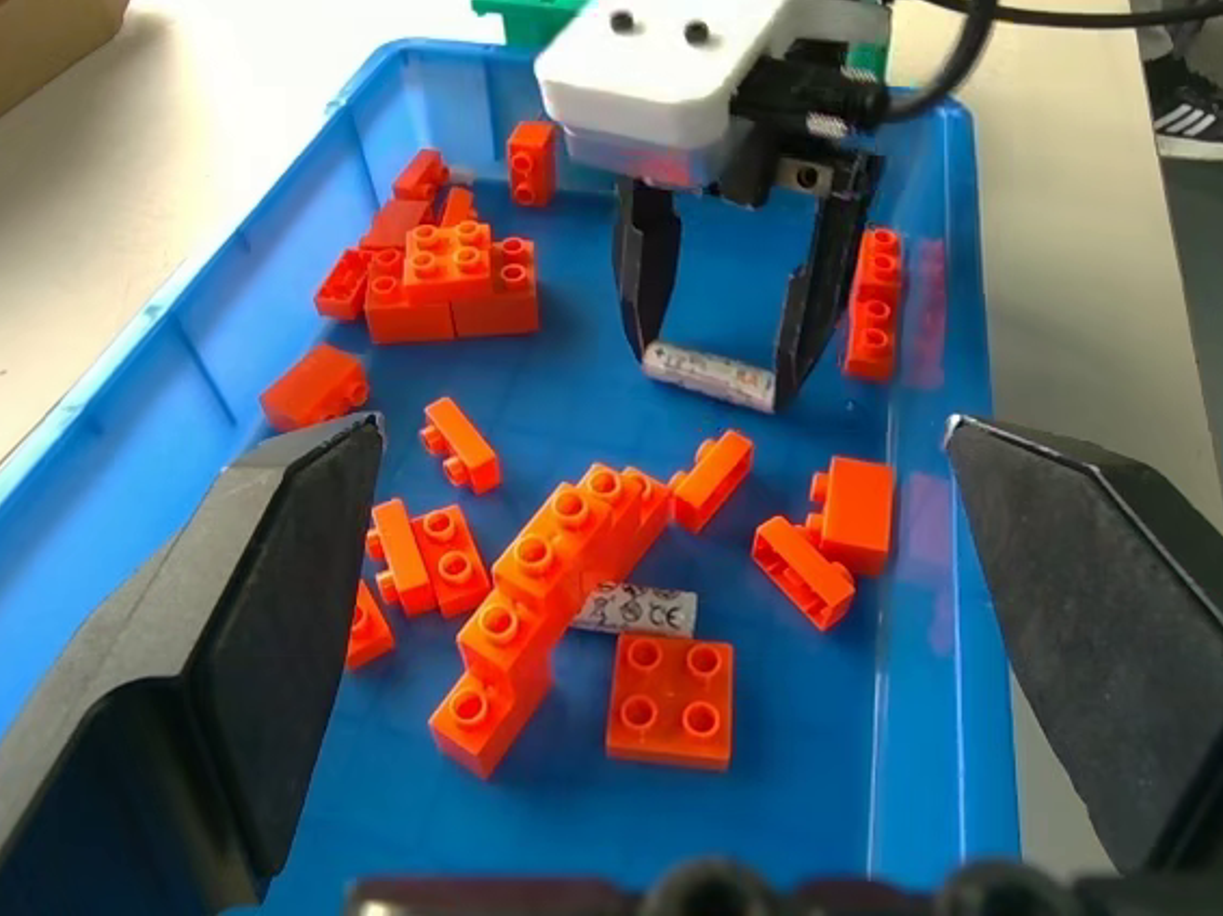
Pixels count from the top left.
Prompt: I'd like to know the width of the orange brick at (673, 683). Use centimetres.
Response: Best guess: 2.9 cm.

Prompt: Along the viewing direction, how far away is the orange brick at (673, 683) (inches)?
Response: Its depth is about 8.5 in.

